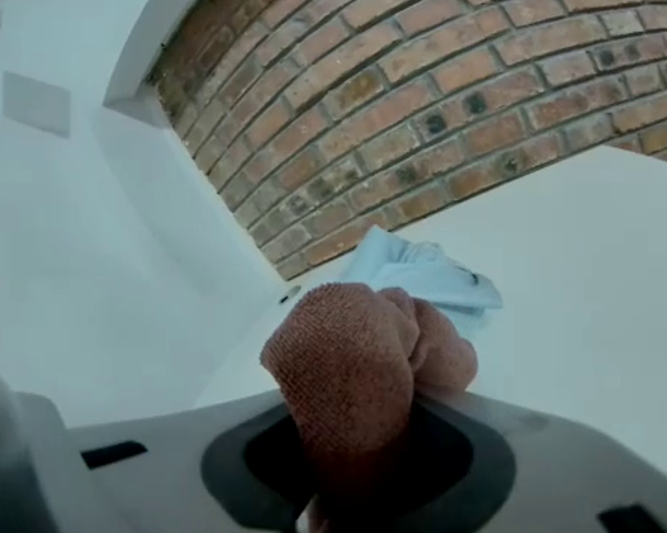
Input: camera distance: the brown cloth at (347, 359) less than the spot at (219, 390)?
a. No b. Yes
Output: b
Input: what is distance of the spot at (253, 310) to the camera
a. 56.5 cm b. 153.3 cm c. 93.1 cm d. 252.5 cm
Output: a
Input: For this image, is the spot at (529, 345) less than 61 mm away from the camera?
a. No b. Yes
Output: a
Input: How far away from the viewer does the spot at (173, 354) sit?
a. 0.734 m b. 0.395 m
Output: b
